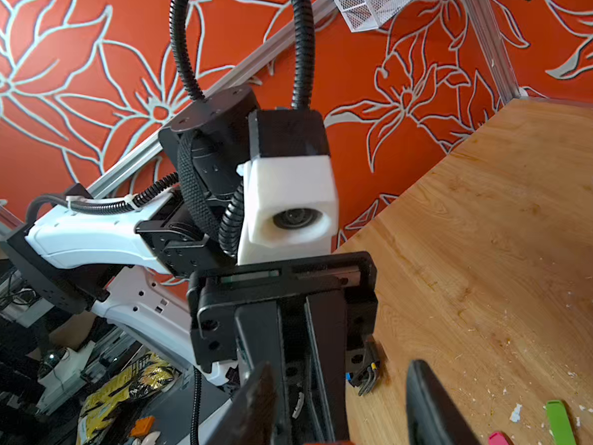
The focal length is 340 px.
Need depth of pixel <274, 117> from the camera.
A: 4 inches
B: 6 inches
B
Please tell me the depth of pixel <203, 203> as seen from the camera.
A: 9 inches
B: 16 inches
A
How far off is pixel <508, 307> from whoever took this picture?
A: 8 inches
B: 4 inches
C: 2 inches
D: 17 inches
D
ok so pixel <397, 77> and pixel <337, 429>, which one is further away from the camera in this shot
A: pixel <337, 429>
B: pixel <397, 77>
B
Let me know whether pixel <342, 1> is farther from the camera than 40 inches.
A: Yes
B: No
B
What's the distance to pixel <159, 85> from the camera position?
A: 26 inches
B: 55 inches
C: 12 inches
A
